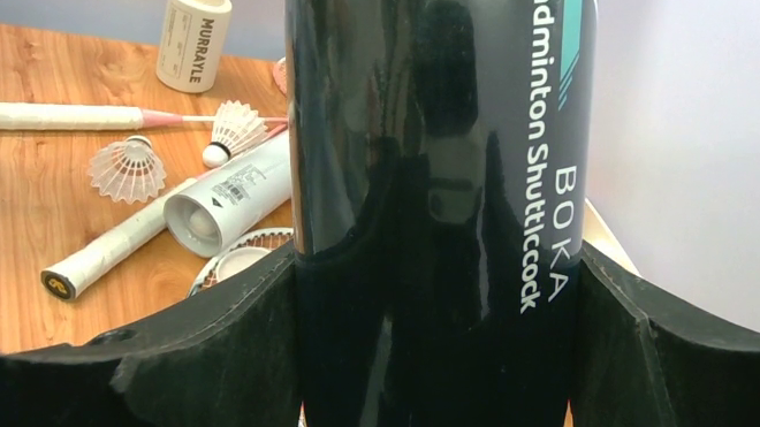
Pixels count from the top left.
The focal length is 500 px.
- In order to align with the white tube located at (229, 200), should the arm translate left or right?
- Left
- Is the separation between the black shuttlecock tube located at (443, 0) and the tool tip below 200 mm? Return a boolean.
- True
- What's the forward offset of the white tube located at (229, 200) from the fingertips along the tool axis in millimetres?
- 196 mm
